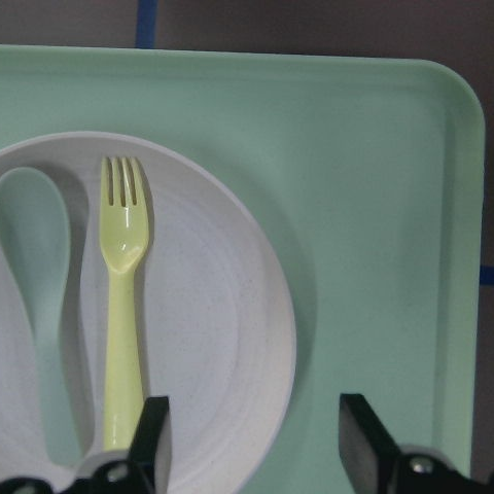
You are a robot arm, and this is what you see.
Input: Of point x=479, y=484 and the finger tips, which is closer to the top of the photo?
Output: the finger tips
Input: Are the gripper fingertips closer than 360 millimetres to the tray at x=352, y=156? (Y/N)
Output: Y
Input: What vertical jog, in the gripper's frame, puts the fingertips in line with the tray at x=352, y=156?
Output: 96 millimetres up
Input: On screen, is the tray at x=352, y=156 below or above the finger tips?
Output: above
